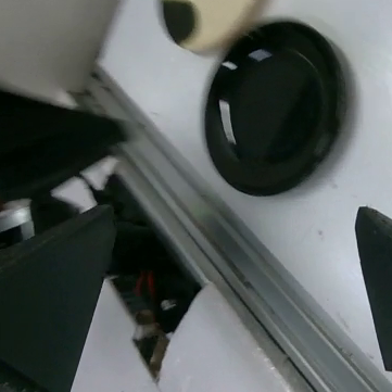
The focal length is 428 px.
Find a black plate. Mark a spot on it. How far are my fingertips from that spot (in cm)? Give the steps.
Where the fingertips would meet: at (232, 218), depth ≈ 14.9 cm
Black plate: at (273, 106), depth ≈ 36.9 cm
Forward = object depth − fingertip depth = 36.9 − 14.9 = 22.0 cm
Right of the fingertips ≈ 2.6 cm
Down from the fingertips ≈ -6.7 cm
Total distance = √(forward² + right² + down²) = √(22.0² + 2.6² + (-6.7)²) = 23.1 cm
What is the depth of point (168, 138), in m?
0.47
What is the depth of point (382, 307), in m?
0.12
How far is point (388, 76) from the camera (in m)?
0.31
